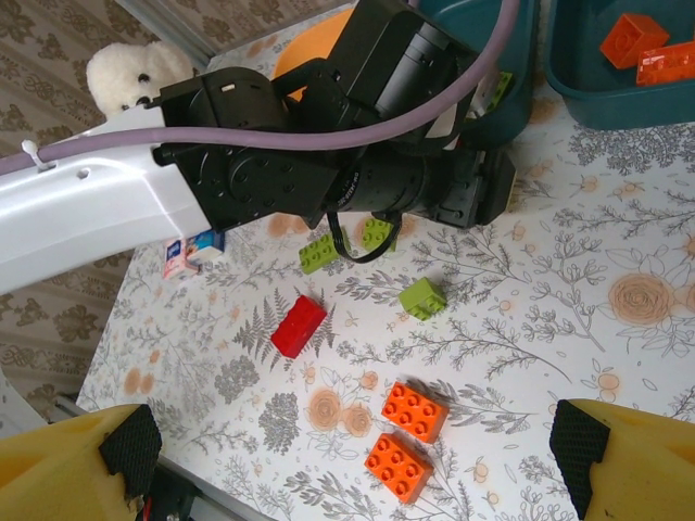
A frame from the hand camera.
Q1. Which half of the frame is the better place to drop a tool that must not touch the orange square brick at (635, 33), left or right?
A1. left

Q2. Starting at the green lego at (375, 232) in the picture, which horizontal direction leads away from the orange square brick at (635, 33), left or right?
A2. left

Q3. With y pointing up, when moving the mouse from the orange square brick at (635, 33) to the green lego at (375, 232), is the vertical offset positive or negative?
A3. negative

